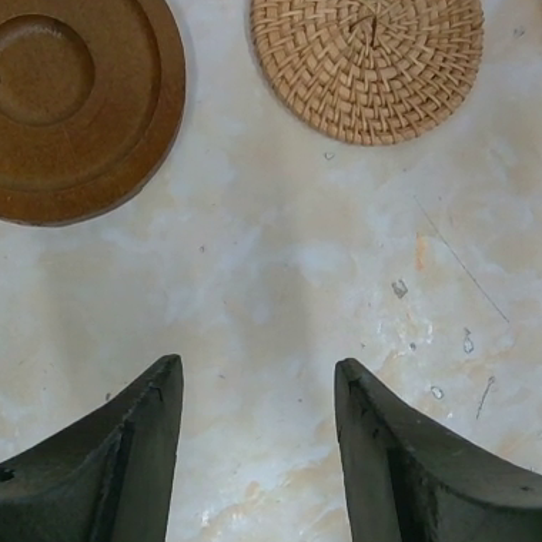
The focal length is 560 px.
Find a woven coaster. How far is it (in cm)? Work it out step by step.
Position in the image: (370, 43)
Opposite edges: (257, 52), (481, 52)
Span in the image = 481 - 257 = 224 px
Physical span ≈ 9.3 cm
Distance from the camera = focal length · physical span / span in the image = 560 · 9.3 / 224 = 23.2 cm
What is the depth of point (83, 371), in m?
0.21
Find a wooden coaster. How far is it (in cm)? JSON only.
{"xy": [27, 76], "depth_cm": 20.4}
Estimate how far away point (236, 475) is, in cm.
22.4
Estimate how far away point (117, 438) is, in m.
0.09
